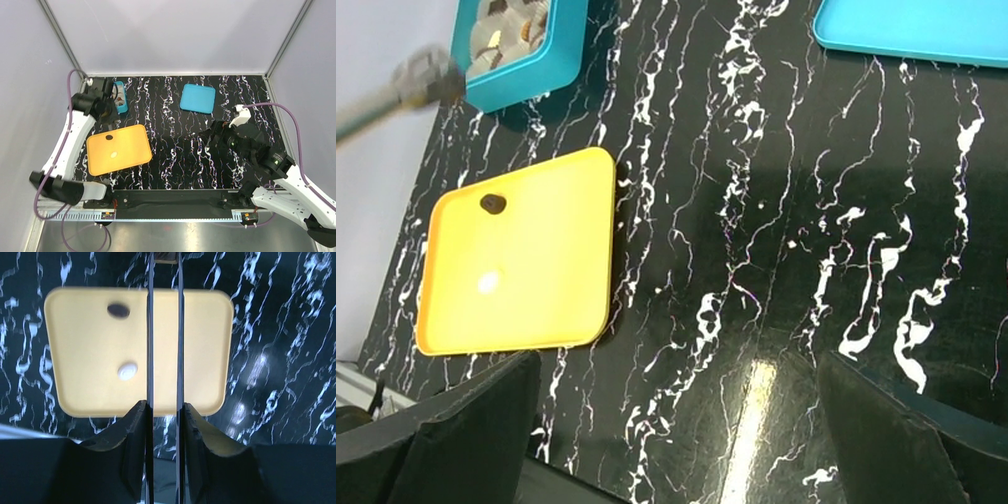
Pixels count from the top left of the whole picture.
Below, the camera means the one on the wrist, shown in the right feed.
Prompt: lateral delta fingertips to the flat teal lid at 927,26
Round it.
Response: right by 0.21 m

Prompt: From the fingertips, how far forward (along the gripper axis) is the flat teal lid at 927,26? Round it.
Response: 0.35 m

